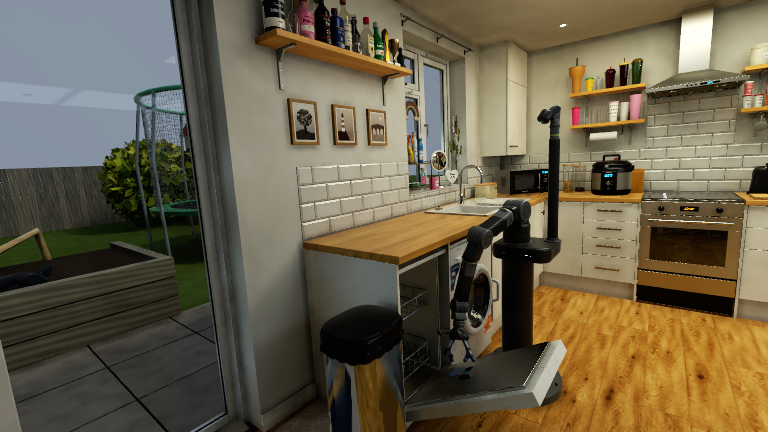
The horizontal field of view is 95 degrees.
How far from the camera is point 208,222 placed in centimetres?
168.7

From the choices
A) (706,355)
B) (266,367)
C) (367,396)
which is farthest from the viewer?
(706,355)

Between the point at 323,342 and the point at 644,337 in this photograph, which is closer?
the point at 323,342

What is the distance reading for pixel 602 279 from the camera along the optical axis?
3200 mm

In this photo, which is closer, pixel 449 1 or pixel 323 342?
pixel 323 342

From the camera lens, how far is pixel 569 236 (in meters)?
3.275

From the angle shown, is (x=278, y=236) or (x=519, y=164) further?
(x=519, y=164)

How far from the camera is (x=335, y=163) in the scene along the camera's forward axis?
2.060 metres

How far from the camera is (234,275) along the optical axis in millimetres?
1704

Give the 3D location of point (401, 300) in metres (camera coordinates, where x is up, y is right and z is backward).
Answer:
(-0.491, 0.102, -2.034)

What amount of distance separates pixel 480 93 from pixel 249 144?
267.7 cm

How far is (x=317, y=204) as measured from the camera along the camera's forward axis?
195.8 cm

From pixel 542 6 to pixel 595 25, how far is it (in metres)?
0.819

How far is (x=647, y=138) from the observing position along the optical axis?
10.686 feet

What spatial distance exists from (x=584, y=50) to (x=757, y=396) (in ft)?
10.021

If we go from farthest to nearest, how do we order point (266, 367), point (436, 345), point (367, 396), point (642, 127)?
point (642, 127)
point (436, 345)
point (266, 367)
point (367, 396)

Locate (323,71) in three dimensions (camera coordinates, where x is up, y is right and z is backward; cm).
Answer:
(80.6, -33.8, -195.2)

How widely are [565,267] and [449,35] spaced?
7.819 ft

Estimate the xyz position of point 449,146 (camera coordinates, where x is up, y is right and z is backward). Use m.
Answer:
(0.670, 0.631, -3.371)

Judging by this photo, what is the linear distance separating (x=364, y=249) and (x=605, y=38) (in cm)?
334.6

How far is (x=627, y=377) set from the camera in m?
2.037

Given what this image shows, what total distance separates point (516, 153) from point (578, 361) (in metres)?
2.153

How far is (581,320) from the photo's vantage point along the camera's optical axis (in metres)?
2.759
